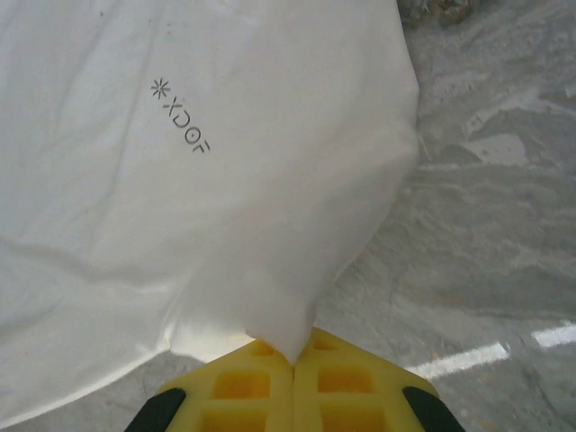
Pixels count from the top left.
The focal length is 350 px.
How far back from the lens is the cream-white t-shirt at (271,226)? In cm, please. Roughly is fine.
about 26 cm
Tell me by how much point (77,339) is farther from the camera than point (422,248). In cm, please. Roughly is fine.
about 10 cm
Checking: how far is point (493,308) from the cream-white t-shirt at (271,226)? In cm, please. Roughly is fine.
about 15 cm
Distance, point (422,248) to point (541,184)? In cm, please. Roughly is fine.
about 8 cm
